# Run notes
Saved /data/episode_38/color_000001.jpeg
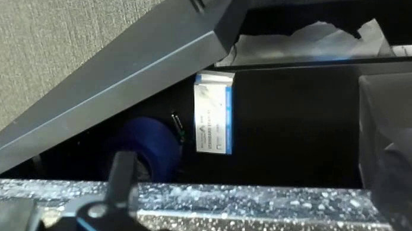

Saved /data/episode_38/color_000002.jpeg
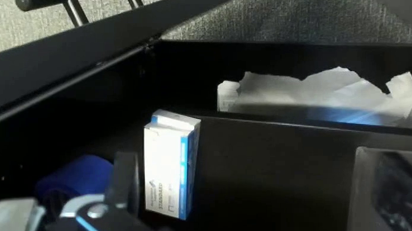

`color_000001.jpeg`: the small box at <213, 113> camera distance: 65 cm
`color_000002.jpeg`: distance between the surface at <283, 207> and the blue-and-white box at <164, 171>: 14 cm
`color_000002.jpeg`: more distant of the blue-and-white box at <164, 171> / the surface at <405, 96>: the surface at <405, 96>
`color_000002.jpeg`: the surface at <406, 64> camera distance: 78 cm
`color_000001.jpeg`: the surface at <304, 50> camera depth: 90 cm
